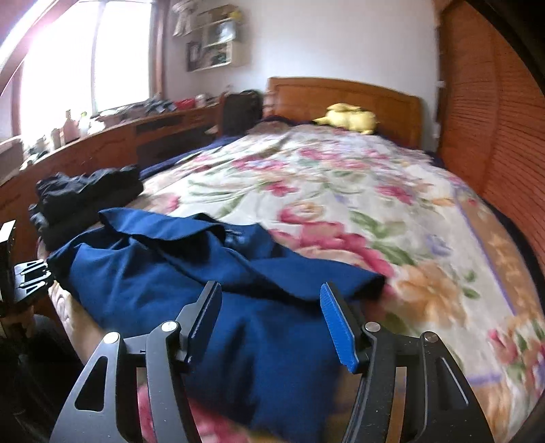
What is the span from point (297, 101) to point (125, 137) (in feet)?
4.706

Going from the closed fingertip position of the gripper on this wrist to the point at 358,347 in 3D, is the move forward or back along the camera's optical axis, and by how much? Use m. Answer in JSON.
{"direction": "back", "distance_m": 0.062}

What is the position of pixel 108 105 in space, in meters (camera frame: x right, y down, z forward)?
(-1.276, -1.029, 1.111)

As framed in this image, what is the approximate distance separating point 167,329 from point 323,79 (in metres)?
2.071

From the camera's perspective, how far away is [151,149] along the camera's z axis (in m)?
1.205

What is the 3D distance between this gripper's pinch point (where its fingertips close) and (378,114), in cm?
190.2

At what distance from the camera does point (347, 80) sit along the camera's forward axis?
1422 millimetres

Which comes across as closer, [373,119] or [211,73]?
[373,119]

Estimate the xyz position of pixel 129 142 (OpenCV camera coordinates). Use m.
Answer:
(-0.839, -0.559, 1.013)

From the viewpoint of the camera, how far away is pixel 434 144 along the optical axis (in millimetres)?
1345

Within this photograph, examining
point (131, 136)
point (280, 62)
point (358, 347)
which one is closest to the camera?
point (358, 347)

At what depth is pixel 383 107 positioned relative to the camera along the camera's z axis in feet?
4.555

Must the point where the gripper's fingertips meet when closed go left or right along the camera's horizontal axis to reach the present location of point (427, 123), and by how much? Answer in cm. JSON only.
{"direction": "right", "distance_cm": 137.4}

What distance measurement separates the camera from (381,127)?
145.4cm

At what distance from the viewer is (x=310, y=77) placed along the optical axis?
1532mm

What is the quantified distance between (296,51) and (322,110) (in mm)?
671

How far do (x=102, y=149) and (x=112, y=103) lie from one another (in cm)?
73.4

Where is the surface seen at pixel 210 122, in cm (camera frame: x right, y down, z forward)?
(-51.5, -99.5, 167.4)

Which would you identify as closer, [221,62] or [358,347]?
[358,347]

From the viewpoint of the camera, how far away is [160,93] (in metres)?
1.468

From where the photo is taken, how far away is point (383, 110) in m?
1.396

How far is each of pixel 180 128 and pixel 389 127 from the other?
1690mm

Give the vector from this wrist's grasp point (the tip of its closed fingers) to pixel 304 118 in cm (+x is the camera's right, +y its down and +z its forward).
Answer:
(30.8, -106.8, 155.2)

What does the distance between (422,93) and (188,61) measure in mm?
2243

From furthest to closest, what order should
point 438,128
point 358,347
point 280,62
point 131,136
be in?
point 280,62 → point 438,128 → point 131,136 → point 358,347

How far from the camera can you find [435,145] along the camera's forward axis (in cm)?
134.5

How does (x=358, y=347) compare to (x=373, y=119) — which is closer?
(x=358, y=347)
